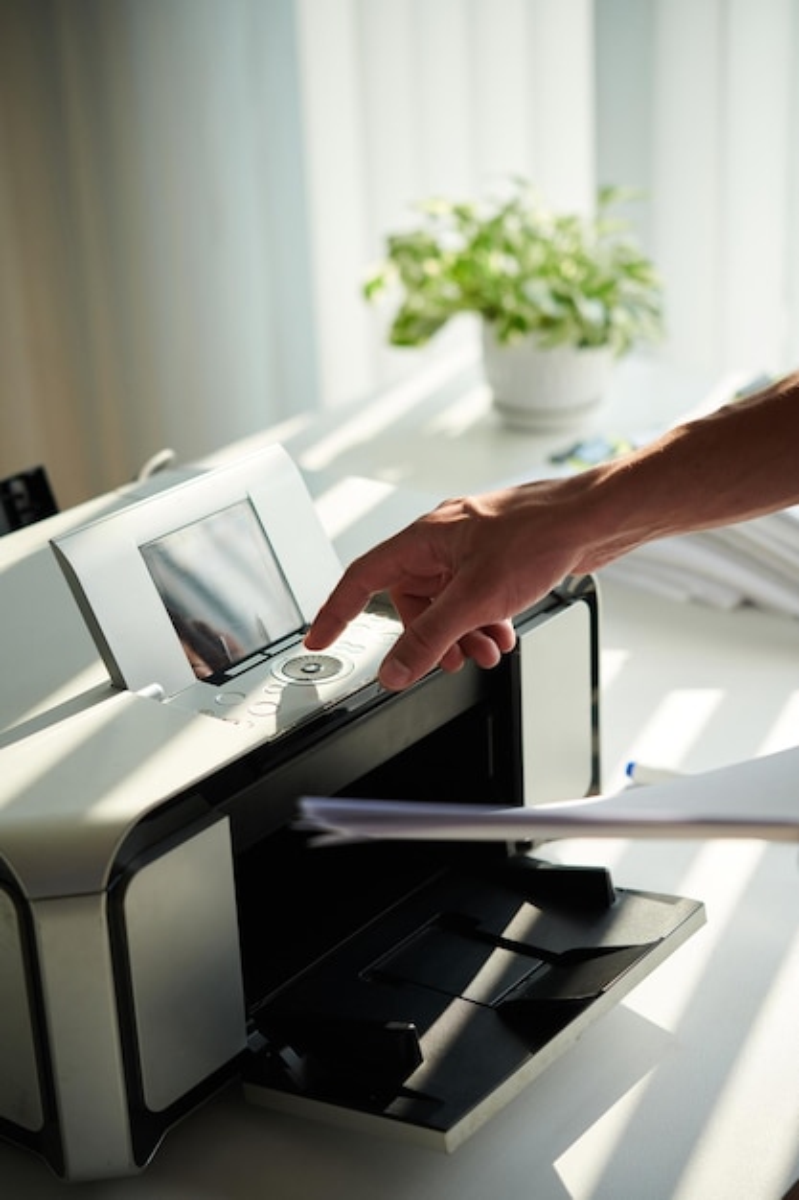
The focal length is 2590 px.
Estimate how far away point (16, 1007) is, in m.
1.292
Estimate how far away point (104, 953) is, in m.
1.278
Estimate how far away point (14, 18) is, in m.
2.633
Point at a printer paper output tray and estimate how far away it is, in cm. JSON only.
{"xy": [456, 992], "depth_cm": 138.7}
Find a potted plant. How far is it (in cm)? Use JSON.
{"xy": [525, 294], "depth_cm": 206.3}
